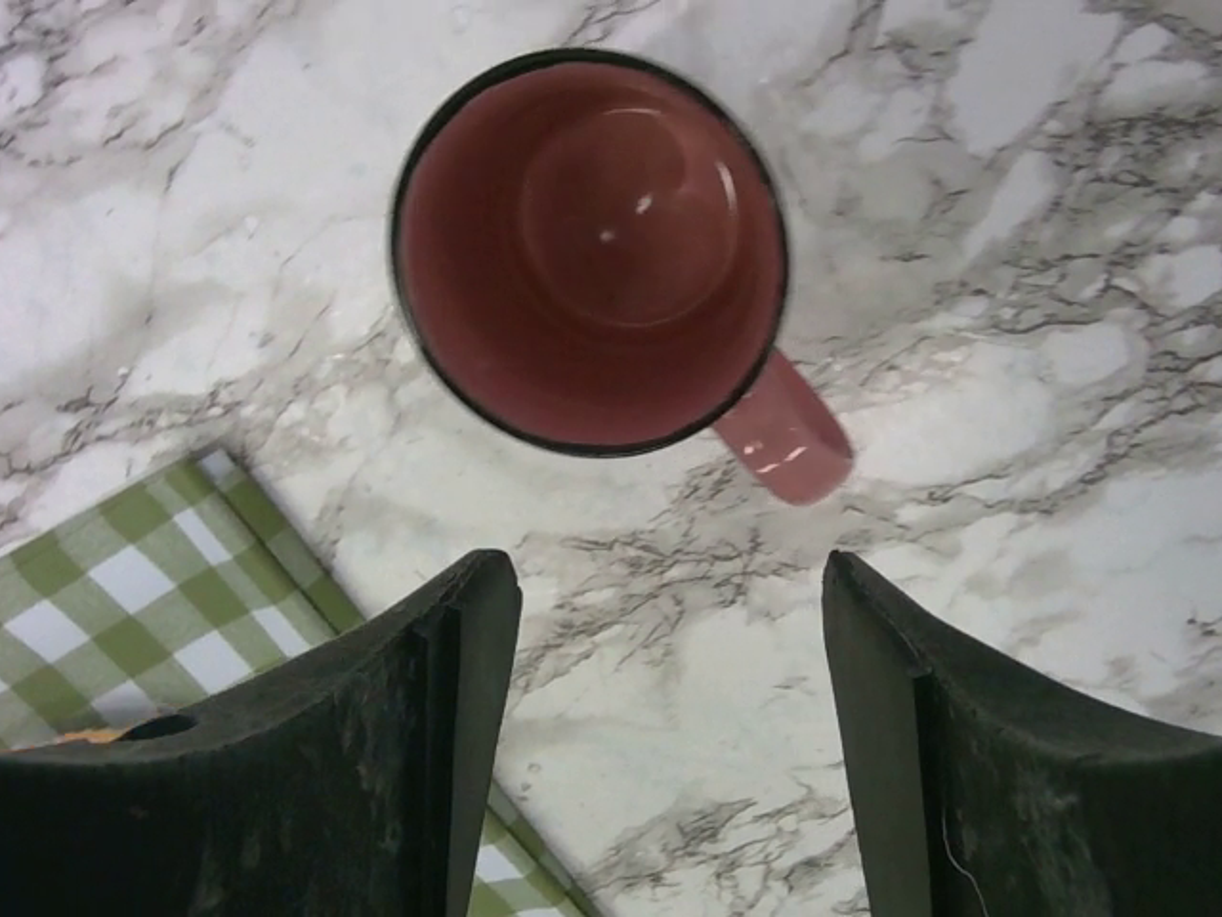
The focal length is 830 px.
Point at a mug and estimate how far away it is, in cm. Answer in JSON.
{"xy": [587, 234], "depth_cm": 28.7}
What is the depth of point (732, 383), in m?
0.191
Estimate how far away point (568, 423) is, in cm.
19.7
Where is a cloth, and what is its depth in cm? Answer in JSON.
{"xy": [170, 591], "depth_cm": 33.9}
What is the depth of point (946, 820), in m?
0.074
